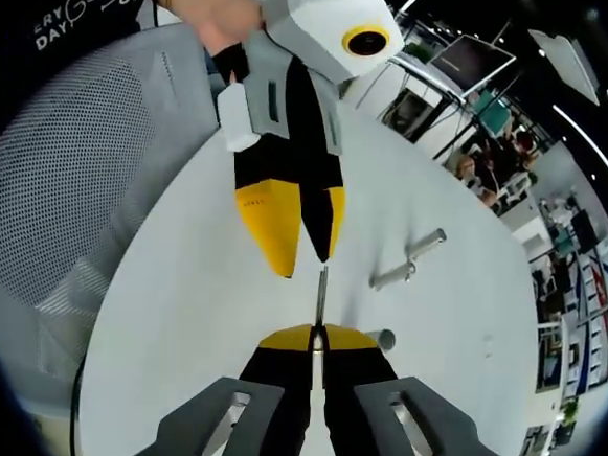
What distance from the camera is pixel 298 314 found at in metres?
0.205

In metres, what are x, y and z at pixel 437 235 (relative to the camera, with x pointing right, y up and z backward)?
(0.172, -0.010, -0.250)

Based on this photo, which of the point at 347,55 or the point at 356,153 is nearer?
the point at 347,55

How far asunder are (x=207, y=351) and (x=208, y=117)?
291 mm

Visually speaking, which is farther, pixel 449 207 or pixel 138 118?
pixel 449 207

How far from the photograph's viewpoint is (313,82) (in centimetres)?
12.3

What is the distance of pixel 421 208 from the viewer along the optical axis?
368 millimetres

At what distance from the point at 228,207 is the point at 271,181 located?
0.152 m

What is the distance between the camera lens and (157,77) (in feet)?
0.555

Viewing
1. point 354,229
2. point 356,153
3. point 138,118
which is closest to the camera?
point 138,118

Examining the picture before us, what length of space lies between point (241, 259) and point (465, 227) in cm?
47.7

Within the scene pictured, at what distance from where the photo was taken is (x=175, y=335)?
0.154 metres

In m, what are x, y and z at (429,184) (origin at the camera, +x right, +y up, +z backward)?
(0.275, 0.095, -0.426)

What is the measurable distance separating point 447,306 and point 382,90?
6.045ft

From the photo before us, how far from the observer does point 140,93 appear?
0.529 ft

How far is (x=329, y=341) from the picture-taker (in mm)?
90

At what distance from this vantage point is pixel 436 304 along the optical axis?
0.275 meters
